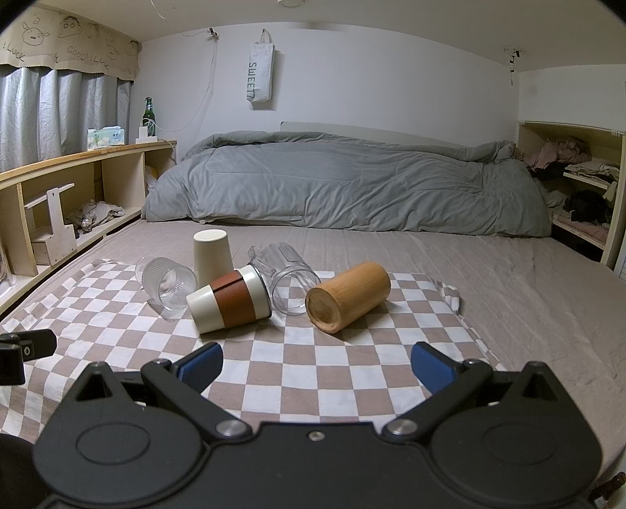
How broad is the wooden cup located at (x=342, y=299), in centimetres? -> 6.3 cm.
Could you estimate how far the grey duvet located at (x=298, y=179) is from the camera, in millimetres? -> 1064 mm.
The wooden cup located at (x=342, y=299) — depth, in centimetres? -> 36.5 cm.
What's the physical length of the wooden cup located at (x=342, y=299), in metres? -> 0.131 m.
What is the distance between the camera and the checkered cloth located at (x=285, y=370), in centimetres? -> 31.9 cm.
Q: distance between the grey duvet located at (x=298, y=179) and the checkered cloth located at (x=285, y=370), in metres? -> 0.877 m.
